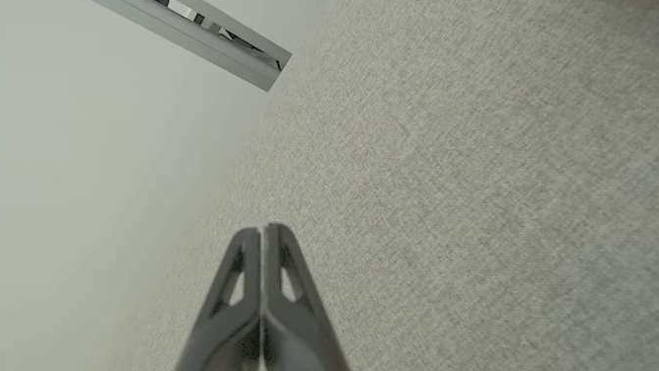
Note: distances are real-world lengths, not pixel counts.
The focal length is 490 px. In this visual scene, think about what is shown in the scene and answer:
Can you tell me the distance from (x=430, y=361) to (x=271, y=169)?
0.614 ft

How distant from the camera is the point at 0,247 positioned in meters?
0.716

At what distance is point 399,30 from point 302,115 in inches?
3.27

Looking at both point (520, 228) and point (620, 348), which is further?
point (520, 228)

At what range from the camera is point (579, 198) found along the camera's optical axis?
6.10 inches

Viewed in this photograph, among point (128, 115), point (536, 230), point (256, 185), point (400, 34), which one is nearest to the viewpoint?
point (536, 230)

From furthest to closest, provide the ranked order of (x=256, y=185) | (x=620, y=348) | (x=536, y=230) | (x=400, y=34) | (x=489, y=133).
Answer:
(x=256, y=185), (x=400, y=34), (x=489, y=133), (x=536, y=230), (x=620, y=348)

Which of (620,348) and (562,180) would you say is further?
(562,180)

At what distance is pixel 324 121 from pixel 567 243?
0.552ft

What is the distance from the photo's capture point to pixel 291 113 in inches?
13.34

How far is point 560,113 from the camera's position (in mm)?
172

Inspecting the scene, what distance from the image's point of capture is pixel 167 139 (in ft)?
2.326

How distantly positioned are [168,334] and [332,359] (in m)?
0.304

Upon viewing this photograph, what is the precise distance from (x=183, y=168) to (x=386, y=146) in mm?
562

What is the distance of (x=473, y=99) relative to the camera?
0.205 m

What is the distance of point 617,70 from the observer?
0.538ft

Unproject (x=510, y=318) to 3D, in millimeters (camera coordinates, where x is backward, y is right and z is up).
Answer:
(-154, 54, -40)

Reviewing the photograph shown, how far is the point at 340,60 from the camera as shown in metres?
0.313

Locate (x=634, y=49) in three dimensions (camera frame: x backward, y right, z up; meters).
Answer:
(-0.162, 0.092, 0.041)

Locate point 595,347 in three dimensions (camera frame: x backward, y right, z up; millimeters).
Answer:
(-134, 68, -42)

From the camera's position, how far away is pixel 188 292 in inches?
13.45

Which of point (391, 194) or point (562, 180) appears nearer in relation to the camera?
point (562, 180)

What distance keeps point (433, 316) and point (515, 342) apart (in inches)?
1.20
